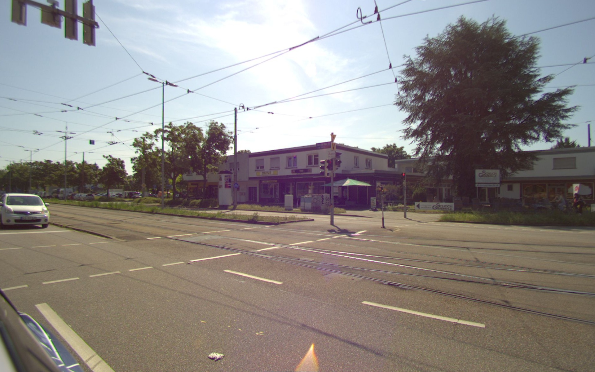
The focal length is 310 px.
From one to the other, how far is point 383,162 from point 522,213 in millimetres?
21126

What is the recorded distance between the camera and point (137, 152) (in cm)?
4295

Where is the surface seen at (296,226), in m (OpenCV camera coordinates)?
(0.15, 1.91, 14.71)

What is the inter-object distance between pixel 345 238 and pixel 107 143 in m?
22.2

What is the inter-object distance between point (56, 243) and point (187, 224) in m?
6.94

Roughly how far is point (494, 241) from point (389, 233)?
346 centimetres

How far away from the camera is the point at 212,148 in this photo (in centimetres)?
3991

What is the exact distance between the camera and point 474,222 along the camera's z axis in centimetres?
1913

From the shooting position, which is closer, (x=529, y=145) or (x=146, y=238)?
(x=146, y=238)

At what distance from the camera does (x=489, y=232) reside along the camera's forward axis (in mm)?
12979

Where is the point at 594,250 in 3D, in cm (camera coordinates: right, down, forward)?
(853, 179, 875)

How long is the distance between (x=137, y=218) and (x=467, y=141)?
29722 millimetres

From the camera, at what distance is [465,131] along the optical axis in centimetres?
2762

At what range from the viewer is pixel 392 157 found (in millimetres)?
59741

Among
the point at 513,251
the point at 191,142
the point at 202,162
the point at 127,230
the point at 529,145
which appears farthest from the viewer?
the point at 202,162

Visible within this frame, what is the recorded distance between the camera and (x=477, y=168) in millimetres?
28759

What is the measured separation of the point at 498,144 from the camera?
2655 cm

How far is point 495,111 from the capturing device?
2826 centimetres

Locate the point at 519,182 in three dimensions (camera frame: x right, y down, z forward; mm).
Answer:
(30607, -389, 41737)

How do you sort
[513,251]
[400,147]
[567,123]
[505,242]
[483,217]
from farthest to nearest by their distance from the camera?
1. [400,147]
2. [567,123]
3. [483,217]
4. [505,242]
5. [513,251]

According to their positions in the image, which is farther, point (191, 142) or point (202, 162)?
point (202, 162)

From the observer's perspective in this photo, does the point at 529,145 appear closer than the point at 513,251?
No

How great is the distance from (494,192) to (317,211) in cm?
3109
